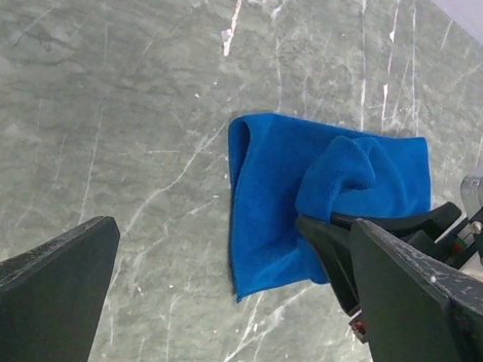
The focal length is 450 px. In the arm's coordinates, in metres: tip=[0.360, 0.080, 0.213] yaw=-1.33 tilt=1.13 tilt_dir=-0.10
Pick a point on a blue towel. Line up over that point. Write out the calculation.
Blue towel: pixel (316, 170)
Where the gripper would land: (75, 225)
Gap right in the picture ≈ 0.192 m
Gap up in the picture ≈ 0.052 m
Picture right, in the arm's axes = (cos(yaw), sin(yaw)) = (cos(-1.33), sin(-1.33)) = (0.238, -0.971)
Picture up, in the arm's axes = (-sin(yaw), cos(yaw)) = (0.971, 0.238)
Move = gap right × picture right + gap up × picture up = 0.192 × (0.238, -0.971) + 0.052 × (0.971, 0.238) = (0.096, -0.174) m
New position = tip + move = (0.360, 0.080) + (0.096, -0.174) = (0.456, -0.094) m
Distance to move = √(0.096² + (-0.174)²) = 0.199 m
Lined up to begin with (within 0.02 m)? 0.199 ≥ 0.02, so no
